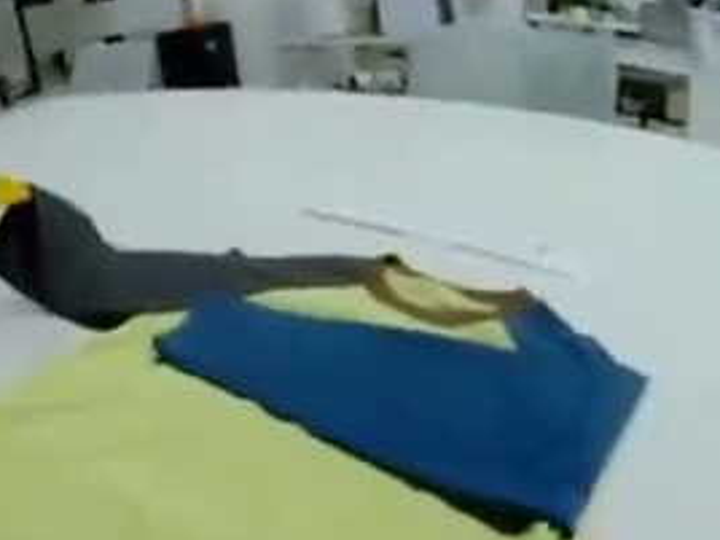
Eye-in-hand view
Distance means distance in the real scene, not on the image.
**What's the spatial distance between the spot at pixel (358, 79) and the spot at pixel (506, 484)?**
3.132m

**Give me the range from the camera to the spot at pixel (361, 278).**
0.462m

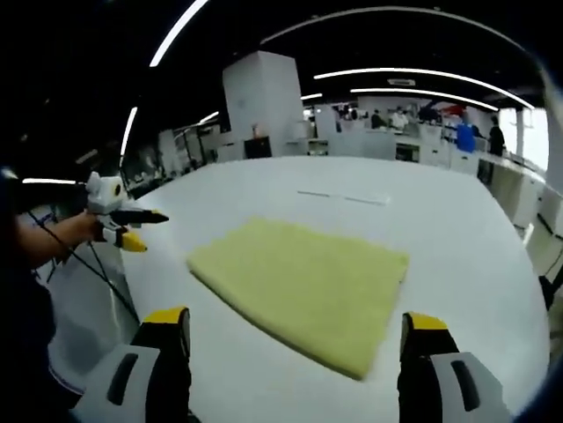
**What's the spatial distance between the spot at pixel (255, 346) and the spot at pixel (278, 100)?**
3.257m

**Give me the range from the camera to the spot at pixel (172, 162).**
4.345m

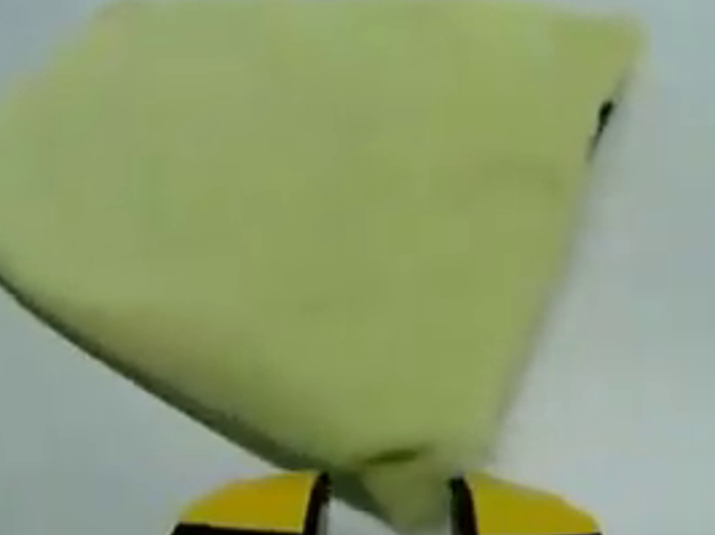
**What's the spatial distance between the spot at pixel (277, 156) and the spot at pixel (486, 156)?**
0.078m

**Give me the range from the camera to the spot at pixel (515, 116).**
0.187m

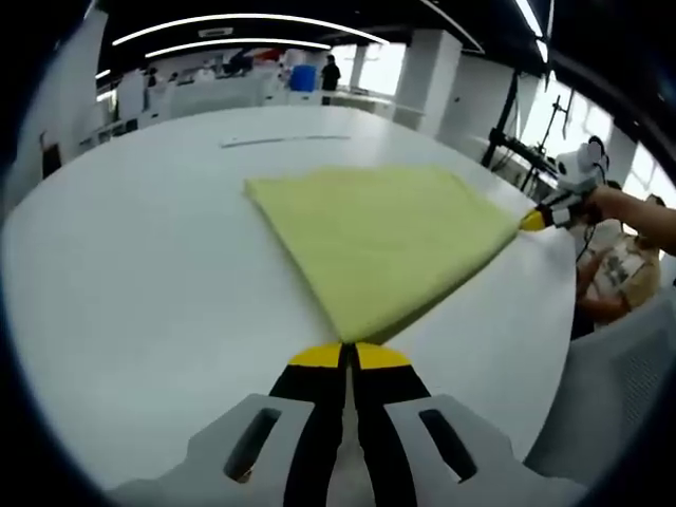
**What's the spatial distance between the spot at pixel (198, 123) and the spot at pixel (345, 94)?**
2.754m

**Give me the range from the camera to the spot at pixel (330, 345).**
0.103m

